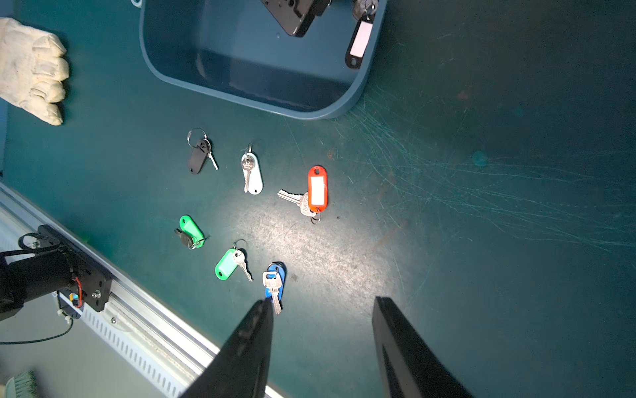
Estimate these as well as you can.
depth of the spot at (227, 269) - 11.6 in
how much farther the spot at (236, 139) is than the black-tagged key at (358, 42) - 2.3 in
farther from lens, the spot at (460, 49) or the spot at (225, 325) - The spot at (225, 325)
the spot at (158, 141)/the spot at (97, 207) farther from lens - The spot at (97, 207)
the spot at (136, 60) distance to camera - 12.8 in
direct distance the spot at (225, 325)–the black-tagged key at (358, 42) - 14.2 in
